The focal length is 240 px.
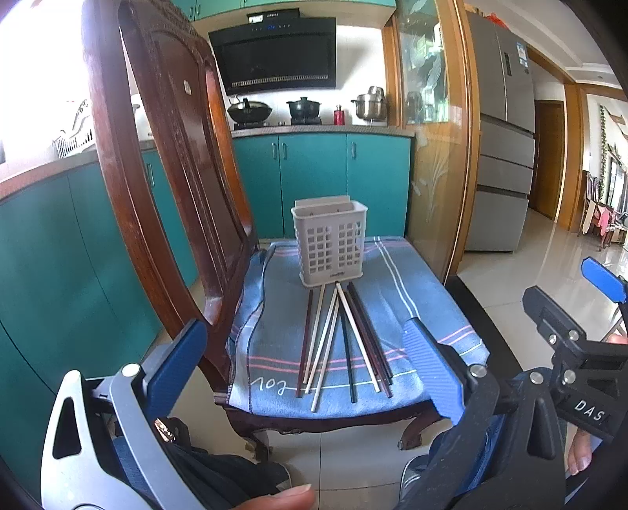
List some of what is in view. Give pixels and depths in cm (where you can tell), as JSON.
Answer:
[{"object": "blue striped cloth", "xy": [412, 314]}, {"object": "white perforated plastic utensil holder", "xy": [330, 245], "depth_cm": 49.3}, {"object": "carved dark wooden chair", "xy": [185, 176], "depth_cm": 28.1}]

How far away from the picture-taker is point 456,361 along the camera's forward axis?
0.072 metres

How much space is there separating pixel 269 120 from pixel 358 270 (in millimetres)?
1699

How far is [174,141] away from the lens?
10.00 inches

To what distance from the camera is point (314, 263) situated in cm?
50.3

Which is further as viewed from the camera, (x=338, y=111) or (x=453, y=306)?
(x=338, y=111)

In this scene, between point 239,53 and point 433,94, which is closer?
point 433,94

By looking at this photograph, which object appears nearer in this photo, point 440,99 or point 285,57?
point 440,99

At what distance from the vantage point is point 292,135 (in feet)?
4.505

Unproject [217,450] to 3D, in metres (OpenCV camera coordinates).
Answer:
(-0.249, 0.567, 0.489)

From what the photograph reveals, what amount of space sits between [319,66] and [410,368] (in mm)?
1963

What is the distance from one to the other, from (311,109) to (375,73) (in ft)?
2.437

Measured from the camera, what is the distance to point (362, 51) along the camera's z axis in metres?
1.456

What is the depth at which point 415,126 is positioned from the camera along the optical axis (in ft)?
4.317

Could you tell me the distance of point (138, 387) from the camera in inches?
2.38

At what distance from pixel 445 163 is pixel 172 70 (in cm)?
121.1

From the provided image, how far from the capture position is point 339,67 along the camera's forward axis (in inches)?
60.51

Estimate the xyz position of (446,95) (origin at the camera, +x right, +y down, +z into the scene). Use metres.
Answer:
(0.717, -0.798, 0.857)
